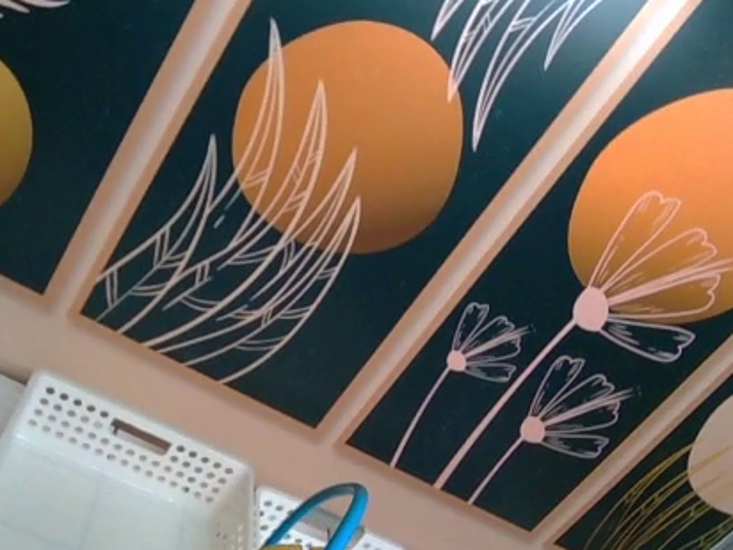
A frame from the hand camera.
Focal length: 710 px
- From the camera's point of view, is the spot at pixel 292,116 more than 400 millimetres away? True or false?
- True
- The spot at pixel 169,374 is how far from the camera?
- About 780 millimetres
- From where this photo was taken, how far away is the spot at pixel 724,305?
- About 845 millimetres
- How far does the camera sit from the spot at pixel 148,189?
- About 691 millimetres
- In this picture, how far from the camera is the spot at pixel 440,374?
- About 832 millimetres
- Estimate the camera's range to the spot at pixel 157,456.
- About 720 millimetres
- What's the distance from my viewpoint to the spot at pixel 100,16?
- About 622 millimetres
